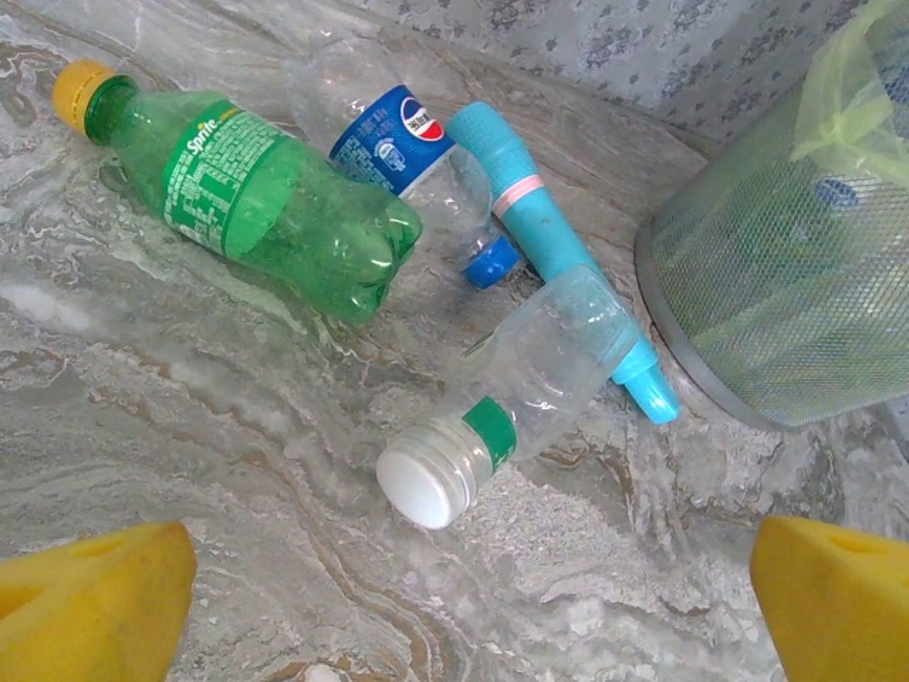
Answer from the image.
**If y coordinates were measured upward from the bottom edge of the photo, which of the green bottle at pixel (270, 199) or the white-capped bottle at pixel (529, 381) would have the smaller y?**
The white-capped bottle

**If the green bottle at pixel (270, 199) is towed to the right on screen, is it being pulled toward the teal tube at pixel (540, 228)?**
Yes

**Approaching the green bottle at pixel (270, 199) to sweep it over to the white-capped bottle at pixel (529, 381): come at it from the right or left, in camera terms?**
Left

